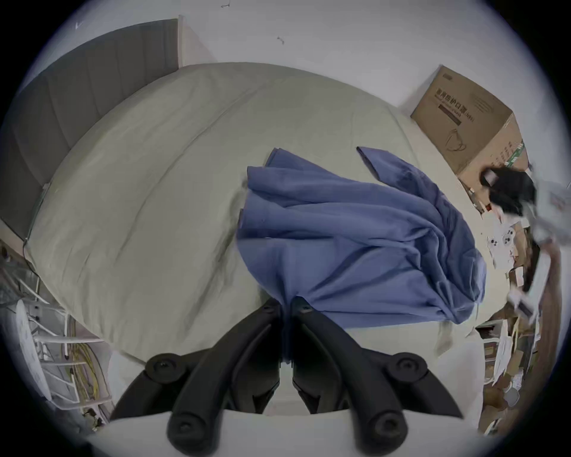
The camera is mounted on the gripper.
In camera coordinates, the spot at pixel (424, 304) has a depth of 16.3 cm.
In camera coordinates, the spot at pixel (381, 248) has a depth of 18.4 cm.
In camera coordinates, the spot at pixel (388, 224) has a depth of 19.1 cm.
In camera coordinates, the spot at pixel (165, 204) has a depth of 16.4 cm.
In camera coordinates, the spot at pixel (293, 126) has a depth of 28.5 cm.
In camera coordinates, the spot at pixel (186, 202) has a depth of 17.1 cm.
